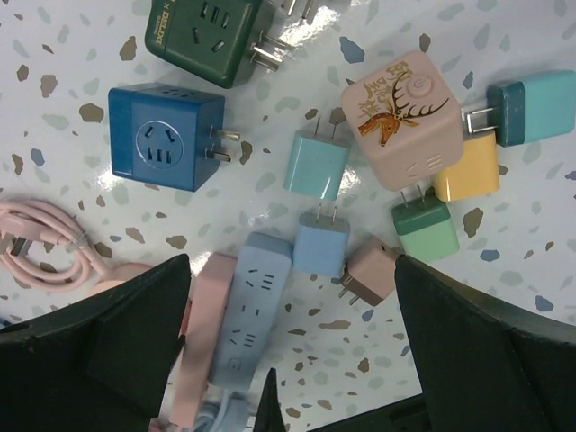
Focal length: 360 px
Of point (551,133) and point (384,198), the one nearer the lens is point (551,133).
From the camera's viewpoint, the closer of point (275,44) and point (132,328) is point (132,328).
Along the camera's viewing axis, point (3,284) is 15in out.
Looking through the camera, point (327,111) is about 10in away.
Taking depth into account, point (384,198) and point (327,111) are 3in apart.
